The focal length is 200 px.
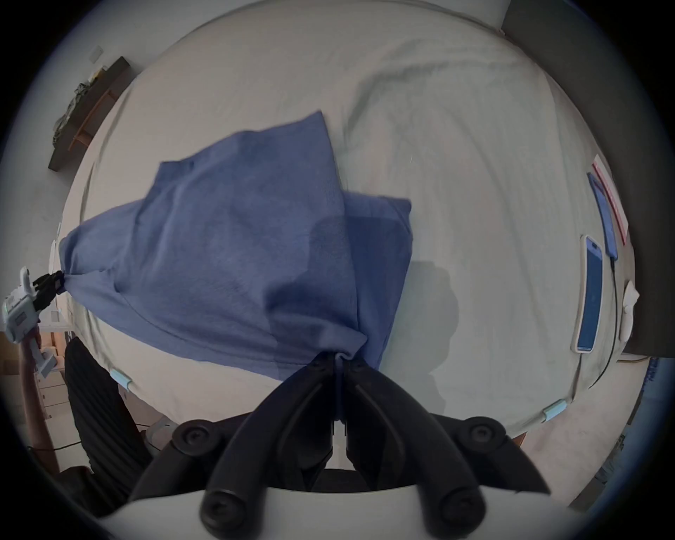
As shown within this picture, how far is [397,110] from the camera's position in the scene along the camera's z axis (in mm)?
147

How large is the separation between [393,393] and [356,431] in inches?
1.15

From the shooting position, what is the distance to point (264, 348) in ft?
0.429

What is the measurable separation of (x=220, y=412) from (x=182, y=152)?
0.278 meters

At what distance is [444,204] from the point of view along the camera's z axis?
13.9cm

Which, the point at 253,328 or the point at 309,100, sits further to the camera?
the point at 309,100

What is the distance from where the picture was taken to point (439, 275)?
0.136 metres

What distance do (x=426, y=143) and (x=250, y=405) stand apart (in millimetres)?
270

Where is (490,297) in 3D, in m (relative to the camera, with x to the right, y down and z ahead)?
(0.122, 0.021, 0.128)

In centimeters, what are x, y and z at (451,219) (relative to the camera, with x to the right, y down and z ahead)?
(9.0, -4.0, 13.8)

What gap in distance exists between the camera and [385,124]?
146 mm

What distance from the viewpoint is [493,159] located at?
0.452 ft

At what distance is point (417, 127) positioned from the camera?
0.145 metres

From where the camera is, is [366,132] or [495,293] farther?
[366,132]

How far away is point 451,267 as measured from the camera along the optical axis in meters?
0.135

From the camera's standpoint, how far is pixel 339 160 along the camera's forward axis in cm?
15.2

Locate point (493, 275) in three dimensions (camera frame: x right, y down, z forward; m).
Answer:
(0.125, 0.004, 0.129)

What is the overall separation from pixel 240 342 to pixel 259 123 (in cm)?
20.3

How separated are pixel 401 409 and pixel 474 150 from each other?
213 millimetres

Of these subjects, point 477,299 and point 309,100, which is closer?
point 477,299

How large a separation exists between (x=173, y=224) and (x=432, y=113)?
0.915ft
